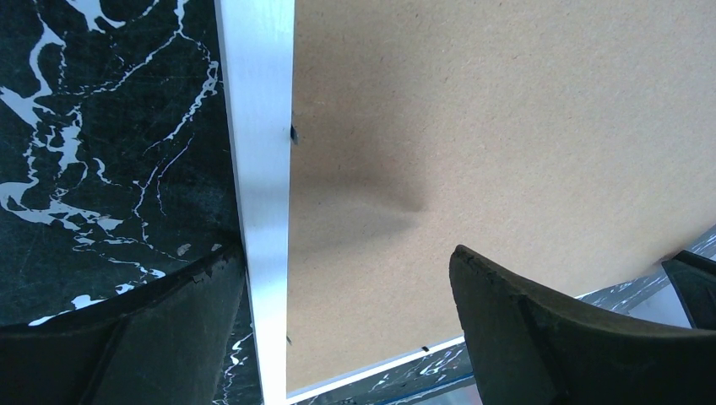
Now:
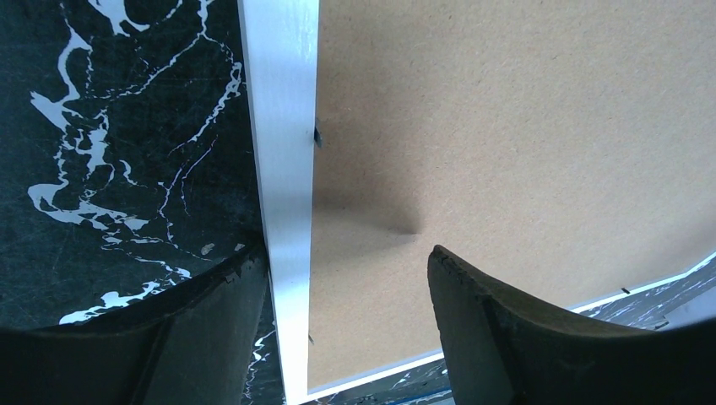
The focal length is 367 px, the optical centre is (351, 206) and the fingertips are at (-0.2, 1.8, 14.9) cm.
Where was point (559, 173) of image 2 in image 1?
[526, 171]
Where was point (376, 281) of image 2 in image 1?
[353, 279]
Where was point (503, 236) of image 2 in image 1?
[476, 234]
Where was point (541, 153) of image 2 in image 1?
[508, 150]
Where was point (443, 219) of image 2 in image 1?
[417, 216]
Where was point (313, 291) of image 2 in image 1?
[291, 290]
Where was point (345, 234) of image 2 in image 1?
[322, 231]
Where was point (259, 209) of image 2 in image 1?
[236, 208]
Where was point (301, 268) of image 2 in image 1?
[278, 267]
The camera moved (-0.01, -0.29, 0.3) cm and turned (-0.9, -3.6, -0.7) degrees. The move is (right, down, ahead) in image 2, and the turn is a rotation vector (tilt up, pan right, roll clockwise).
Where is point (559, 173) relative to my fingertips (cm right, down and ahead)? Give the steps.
In image 1: (526, 171)
Lens distortion: small
With the camera's turn undone = (526, 171) rotated by (0.9, 3.6, 0.7) degrees = (556, 166)
Disparity in y = 166 - 173 = -7 px, too small to triangulate
Depth by eye ≈ 16.0 cm
Right of the camera = (x - centre x) · depth / focal length = (559 - 351) · 16.0 / 367 = 9.1 cm
Down from the camera = (y - centre y) · depth / focal length = (173 - 206) · 16.0 / 367 = -1.4 cm
Offset = (right, down, depth) - fingertips = (9.1, -1.4, 16.0) - (-0.2, 1.8, 14.9) = (9.3, -3.2, 1.1) cm
Between the fingers? no
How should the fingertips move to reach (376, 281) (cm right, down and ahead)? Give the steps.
In image 1: (353, 279)
Lens distortion: small
With the camera's turn undone = (353, 279) rotated by (0.9, 3.6, 0.7) degrees = (375, 273)
Disparity in y = 273 - 281 = -8 px, too small to triangulate
Depth by eye ≈ 17.7 cm
Right of the camera = (x - centre x) · depth / focal length = (376 - 351) · 17.7 / 367 = 1.2 cm
Down from the camera = (y - centre y) · depth / focal length = (281 - 206) · 17.7 / 367 = 3.6 cm
Offset = (right, down, depth) - fingertips = (1.2, 3.6, 17.7) - (-0.2, 1.8, 14.9) = (1.4, 1.8, 2.8) cm
Between the fingers? no
